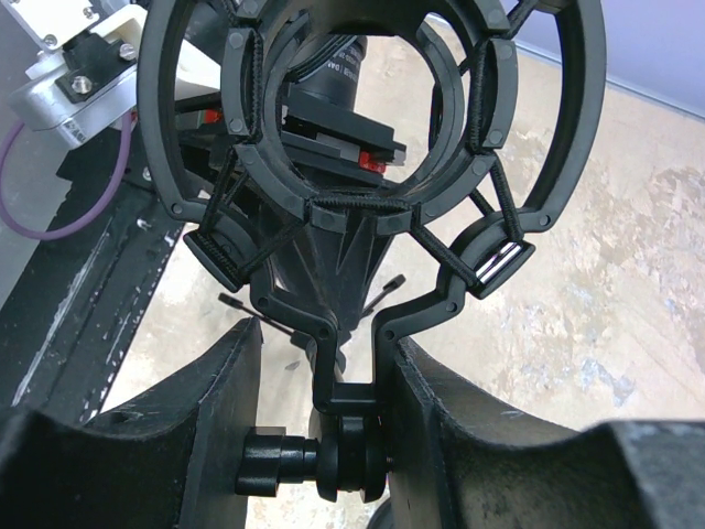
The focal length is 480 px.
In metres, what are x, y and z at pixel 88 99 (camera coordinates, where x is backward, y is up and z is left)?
(-0.158, 0.056, 0.090)

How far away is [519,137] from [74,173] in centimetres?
46.7

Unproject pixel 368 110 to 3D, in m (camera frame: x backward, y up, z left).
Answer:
(-0.523, 0.166, -0.016)

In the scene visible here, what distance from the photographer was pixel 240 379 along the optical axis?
10.3 centimetres

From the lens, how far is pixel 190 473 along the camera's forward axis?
6.3 cm

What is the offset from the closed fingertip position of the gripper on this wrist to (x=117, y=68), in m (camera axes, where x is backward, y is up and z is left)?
(-0.012, 0.095, 0.070)

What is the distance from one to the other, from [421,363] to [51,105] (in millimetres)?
146

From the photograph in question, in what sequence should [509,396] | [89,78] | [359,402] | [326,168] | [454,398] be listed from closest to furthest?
[454,398] → [359,402] → [89,78] → [326,168] → [509,396]

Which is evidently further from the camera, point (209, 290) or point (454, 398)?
point (209, 290)

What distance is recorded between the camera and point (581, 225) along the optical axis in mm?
531

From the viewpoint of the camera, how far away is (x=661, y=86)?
63.6 cm

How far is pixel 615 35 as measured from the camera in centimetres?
59.6

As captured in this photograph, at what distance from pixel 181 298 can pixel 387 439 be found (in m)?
0.349

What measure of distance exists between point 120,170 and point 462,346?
35.9 cm

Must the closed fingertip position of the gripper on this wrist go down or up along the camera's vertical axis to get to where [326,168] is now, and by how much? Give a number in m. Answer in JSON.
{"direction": "up", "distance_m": 0.067}

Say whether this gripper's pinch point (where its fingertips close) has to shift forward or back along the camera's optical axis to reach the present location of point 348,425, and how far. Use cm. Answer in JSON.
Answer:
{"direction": "back", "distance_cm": 3.5}

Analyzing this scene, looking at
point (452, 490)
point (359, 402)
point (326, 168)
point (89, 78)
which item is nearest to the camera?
point (452, 490)

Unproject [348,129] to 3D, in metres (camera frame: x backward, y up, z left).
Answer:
(-0.197, 0.055, 0.002)

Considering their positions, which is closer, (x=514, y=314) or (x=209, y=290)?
(x=209, y=290)

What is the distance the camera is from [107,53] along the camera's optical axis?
0.156m

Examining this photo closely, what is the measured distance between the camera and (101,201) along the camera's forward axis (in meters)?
0.389

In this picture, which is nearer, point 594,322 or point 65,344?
point 65,344

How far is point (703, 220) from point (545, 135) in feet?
0.667

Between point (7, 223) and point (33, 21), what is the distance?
33.4cm

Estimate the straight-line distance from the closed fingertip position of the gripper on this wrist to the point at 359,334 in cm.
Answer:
29.1

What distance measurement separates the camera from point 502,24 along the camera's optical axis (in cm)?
10.4

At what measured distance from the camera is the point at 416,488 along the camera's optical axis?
0.286ft
